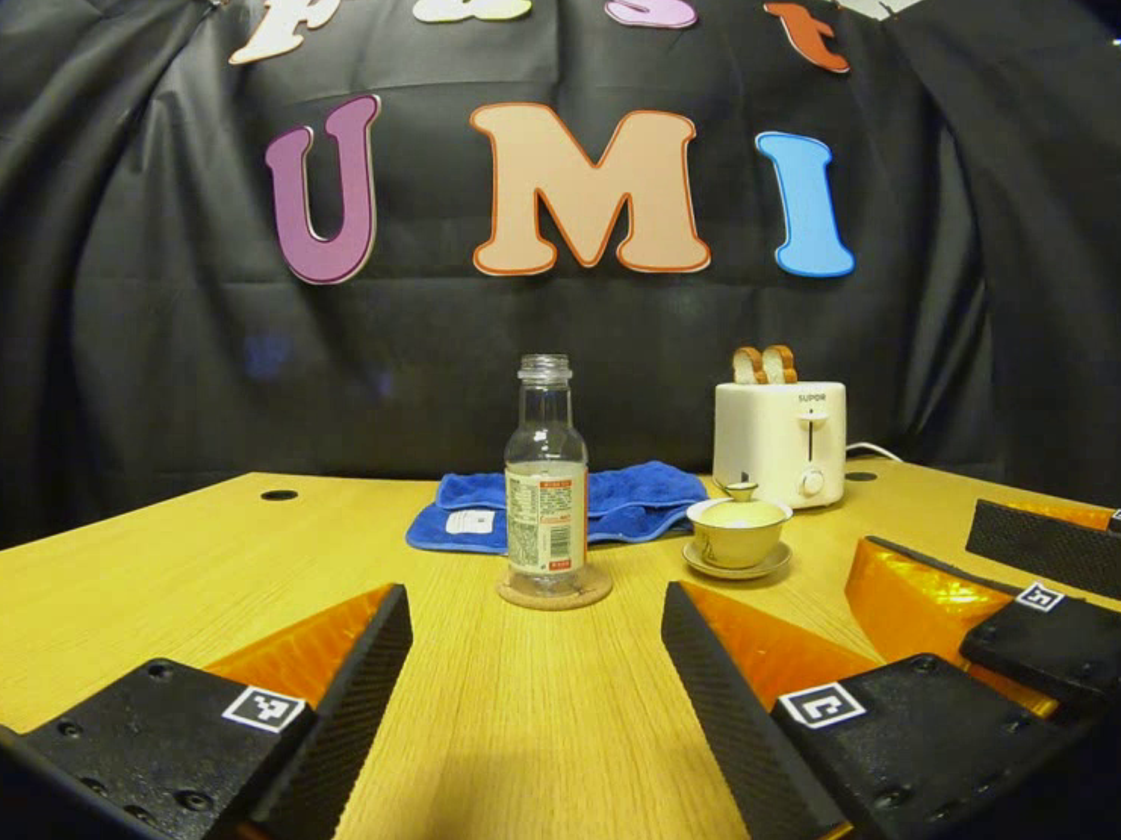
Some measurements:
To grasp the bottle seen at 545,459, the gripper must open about 5.5 cm.
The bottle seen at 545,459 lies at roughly 32.3 cm from the camera.
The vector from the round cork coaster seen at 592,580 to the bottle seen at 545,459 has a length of 12.9 cm.
